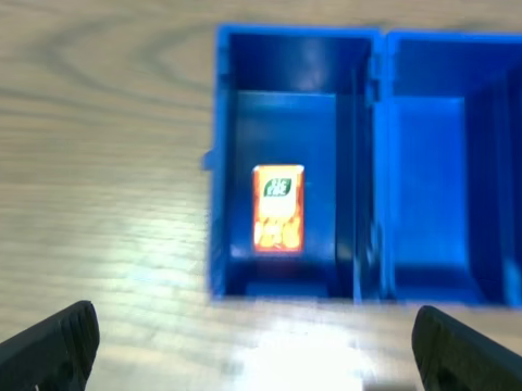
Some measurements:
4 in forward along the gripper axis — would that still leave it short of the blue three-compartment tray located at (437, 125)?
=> yes
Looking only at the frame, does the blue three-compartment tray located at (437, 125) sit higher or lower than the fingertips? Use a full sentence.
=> The blue three-compartment tray located at (437, 125) is higher in the frame.
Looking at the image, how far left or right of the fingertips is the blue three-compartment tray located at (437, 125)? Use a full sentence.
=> The left/right gap between the gripper fingers and the blue three-compartment tray located at (437, 125) measures 137 mm to the right.
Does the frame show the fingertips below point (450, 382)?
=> No.
